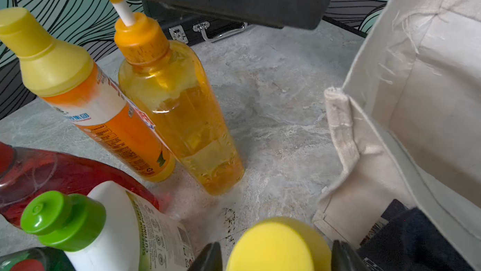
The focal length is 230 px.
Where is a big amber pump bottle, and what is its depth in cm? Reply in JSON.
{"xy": [163, 79], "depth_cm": 19.2}
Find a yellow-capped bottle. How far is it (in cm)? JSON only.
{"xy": [61, 75], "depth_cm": 19.6}
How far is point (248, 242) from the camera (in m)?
0.08
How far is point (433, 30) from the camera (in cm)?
17.9
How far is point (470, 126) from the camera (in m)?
0.20
